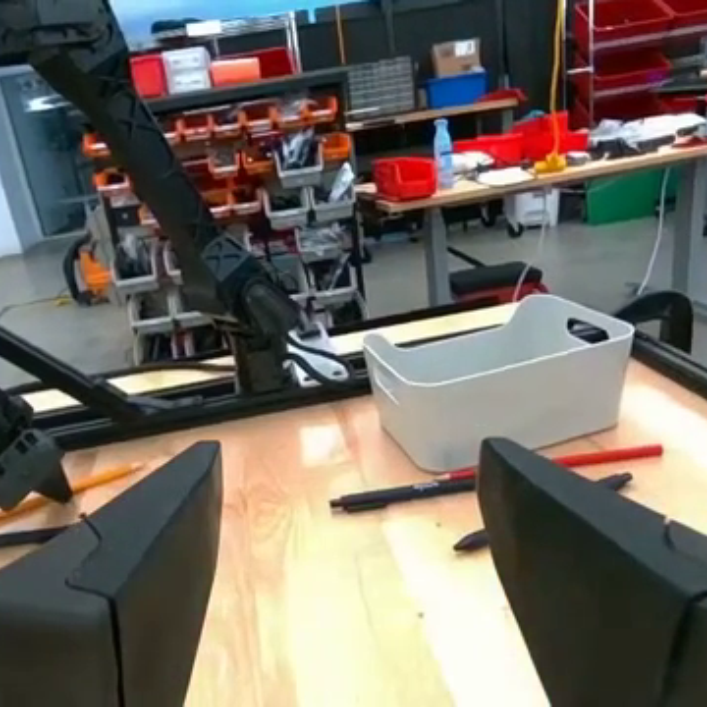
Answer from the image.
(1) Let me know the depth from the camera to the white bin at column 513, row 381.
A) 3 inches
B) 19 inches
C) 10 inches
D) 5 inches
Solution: B) 19 inches
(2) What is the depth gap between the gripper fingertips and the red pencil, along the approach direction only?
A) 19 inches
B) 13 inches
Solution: B) 13 inches
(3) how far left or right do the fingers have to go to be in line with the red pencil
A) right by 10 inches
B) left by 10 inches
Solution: A) right by 10 inches
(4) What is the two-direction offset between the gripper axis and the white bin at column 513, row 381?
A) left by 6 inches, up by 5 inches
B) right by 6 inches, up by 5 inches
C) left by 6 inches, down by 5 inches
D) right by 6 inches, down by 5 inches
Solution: D) right by 6 inches, down by 5 inches
